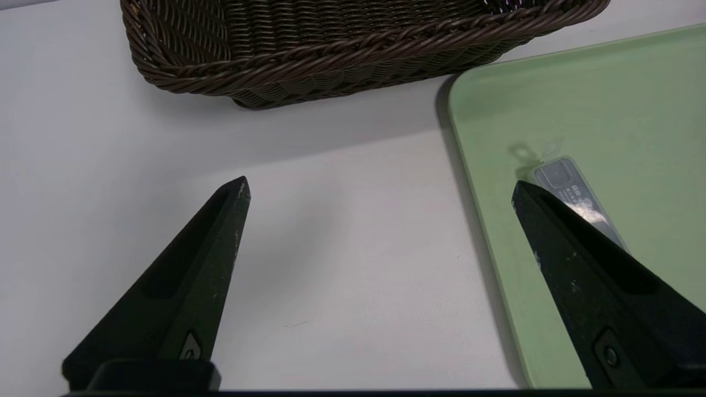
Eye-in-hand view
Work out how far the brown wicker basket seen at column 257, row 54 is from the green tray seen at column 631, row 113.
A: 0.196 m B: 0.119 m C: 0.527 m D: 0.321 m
D
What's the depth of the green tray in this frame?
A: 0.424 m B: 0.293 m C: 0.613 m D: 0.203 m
B
